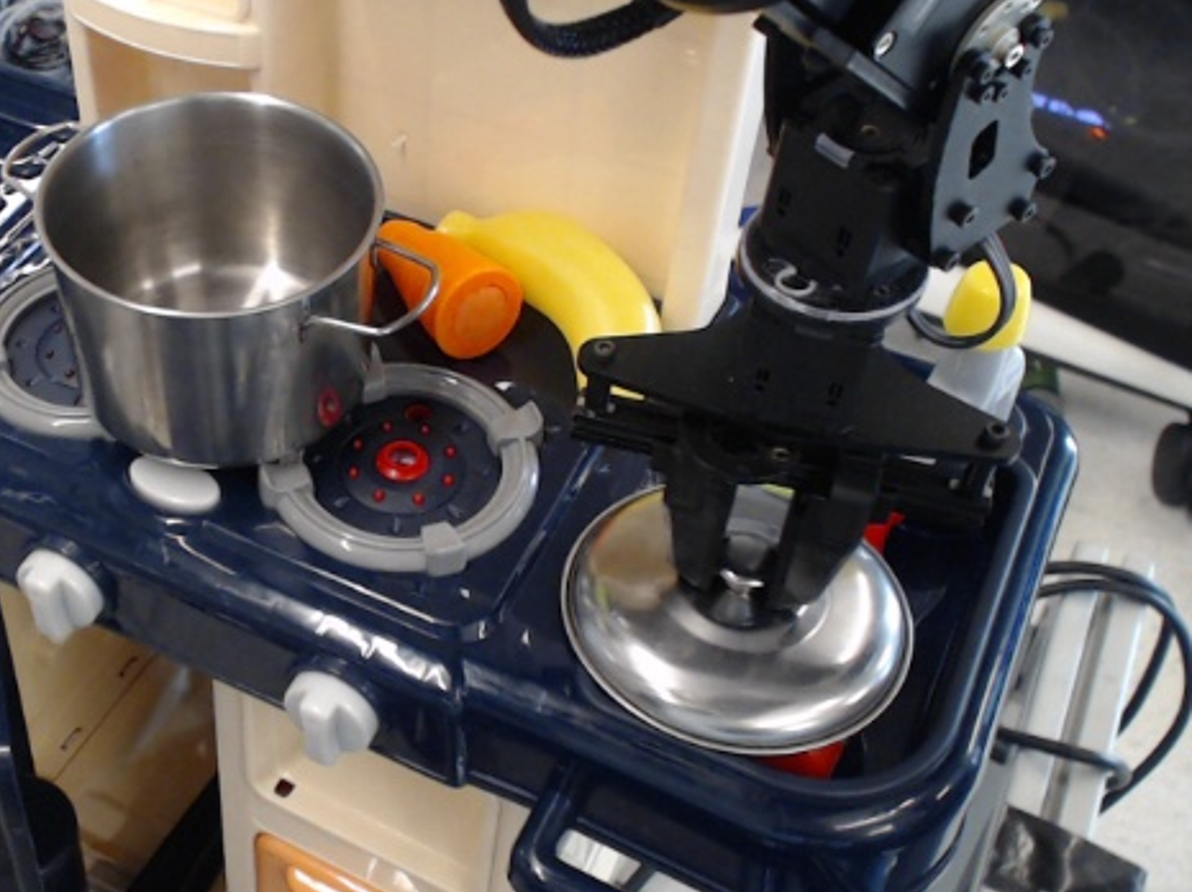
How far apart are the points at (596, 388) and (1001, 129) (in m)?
0.119
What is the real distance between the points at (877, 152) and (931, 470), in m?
0.103
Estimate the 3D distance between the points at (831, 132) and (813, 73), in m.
0.022
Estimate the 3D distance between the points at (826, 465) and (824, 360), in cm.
4.3
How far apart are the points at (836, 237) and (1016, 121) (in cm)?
4.0
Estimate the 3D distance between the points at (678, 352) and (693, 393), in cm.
1.4
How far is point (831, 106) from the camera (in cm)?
31.6
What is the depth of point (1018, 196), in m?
0.325
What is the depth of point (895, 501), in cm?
38.0
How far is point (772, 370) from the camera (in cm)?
35.3
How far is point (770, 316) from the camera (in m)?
0.342
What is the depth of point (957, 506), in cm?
37.5
